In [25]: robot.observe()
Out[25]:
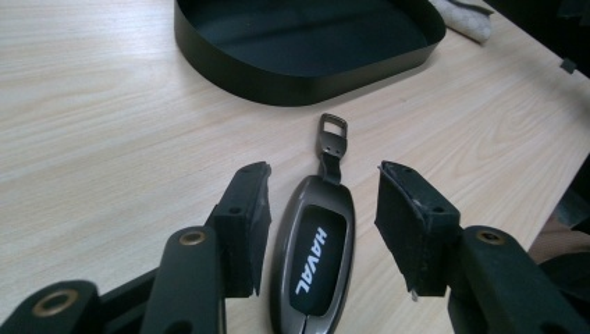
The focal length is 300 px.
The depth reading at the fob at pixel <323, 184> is 0.173 m.
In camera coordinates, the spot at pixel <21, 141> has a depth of 0.152 m.
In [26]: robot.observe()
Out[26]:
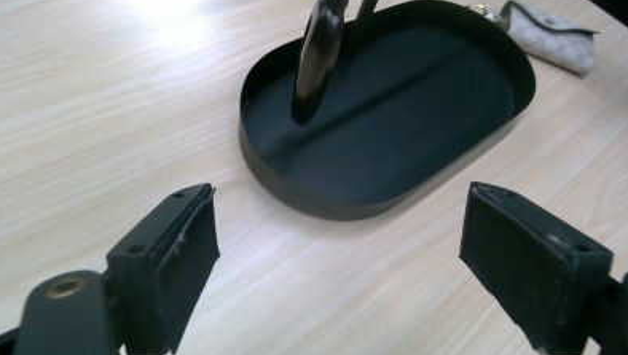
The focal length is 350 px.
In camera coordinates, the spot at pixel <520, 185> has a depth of 0.296 m.
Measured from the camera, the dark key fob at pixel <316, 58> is 0.195 m away.
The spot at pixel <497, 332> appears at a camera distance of 0.230 m.
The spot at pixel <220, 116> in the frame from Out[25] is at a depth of 0.200 m.
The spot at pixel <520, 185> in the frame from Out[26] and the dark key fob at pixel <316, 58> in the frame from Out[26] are 0.215 m apart.
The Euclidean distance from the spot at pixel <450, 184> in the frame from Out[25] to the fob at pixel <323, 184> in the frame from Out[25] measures 0.118 m.
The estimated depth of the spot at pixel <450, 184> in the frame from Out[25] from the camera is 0.231 m.
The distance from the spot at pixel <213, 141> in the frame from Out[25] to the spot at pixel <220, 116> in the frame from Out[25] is 0.022 m.
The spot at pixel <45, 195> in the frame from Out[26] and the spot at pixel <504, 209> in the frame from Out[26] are 0.250 m apart.
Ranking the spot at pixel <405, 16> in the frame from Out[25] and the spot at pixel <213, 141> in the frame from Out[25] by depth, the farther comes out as the spot at pixel <405, 16> in the frame from Out[25].
